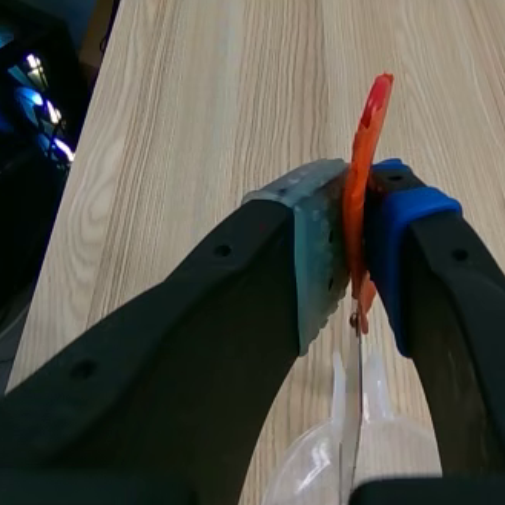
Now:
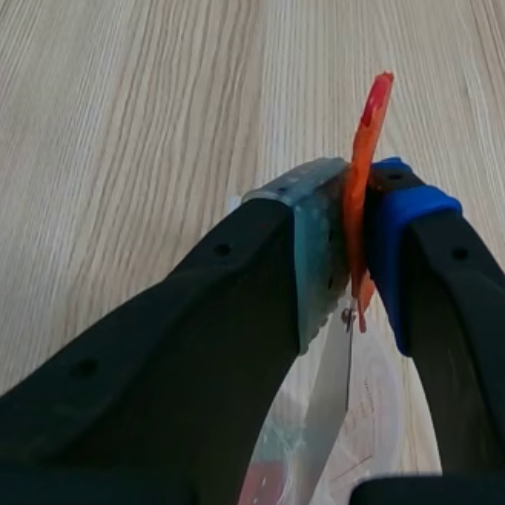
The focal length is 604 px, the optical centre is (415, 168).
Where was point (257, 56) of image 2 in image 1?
hidden
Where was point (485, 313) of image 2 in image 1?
on the gripper
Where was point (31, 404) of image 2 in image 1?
on the gripper
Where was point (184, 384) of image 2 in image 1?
on the gripper
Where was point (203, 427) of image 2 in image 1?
on the gripper
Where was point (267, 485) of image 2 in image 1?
out of view
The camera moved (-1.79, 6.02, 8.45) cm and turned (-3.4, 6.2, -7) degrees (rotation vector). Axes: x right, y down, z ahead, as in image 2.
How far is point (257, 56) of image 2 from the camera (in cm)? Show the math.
Same point in image 1: hidden, so can't triangulate
Depth by eye ≈ 38.2 cm
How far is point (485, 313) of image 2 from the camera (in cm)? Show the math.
Same point in image 1: it moves with the camera, so can't triangulate
Depth by eye ≈ 7.5 cm
